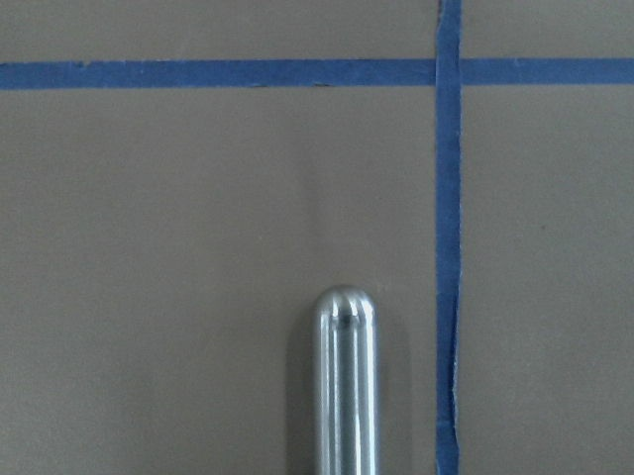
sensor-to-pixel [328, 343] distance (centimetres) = 17.0
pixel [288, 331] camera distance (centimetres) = 17.8
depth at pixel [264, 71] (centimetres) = 16.9
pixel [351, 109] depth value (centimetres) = 17.2
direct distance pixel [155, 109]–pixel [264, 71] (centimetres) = 4.2
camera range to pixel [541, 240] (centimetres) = 18.0
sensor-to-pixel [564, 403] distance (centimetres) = 18.6
